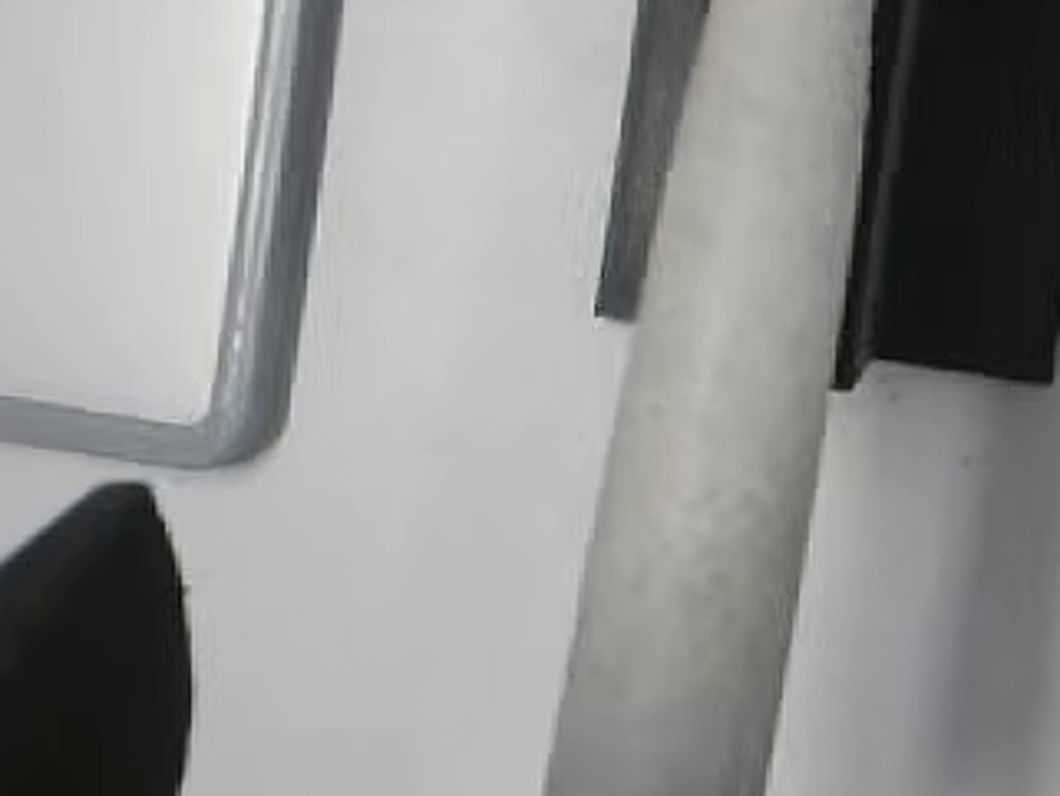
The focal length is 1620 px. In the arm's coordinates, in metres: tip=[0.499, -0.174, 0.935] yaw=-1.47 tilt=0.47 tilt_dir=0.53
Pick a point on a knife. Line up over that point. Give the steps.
Knife: pixel (718, 431)
Where the gripper would land: (683, 580)
Offset right in the image: about 0.002 m
Offset up in the image: about 0.012 m
Image right, in the arm's axes = (cos(yaw), sin(yaw)) = (cos(-1.47), sin(-1.47)) = (0.101, -0.995)
Image up, in the arm's axes = (-sin(yaw), cos(yaw)) = (0.995, 0.101)
Move = offset right * image right + offset up * image up = 0.002 * (0.101, -0.995) + 0.012 * (0.995, 0.101) = (0.012, -0.001) m
Target = tip + move = (0.499, -0.174) + (0.012, -0.001) = (0.511, -0.175) m
Length of the move = sqrt(0.012^2 + (-0.001)^2) = 0.012 m
Lined up before moving (within 0.02 m)? 0.012 < 0.02, so yes
